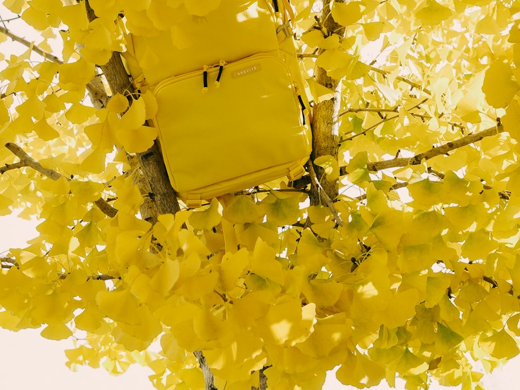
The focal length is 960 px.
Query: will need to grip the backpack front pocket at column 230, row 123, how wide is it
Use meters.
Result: Maybe 0.247 m.
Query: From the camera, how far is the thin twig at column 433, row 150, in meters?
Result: Around 1.712 m.
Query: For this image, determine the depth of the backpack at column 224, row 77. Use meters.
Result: Roughly 1.637 m from the viewpoint.
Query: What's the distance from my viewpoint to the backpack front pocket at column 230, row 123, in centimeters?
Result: Maybe 164.5 cm.
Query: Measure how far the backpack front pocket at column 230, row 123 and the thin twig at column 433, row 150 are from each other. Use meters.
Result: That's roughly 0.374 m.
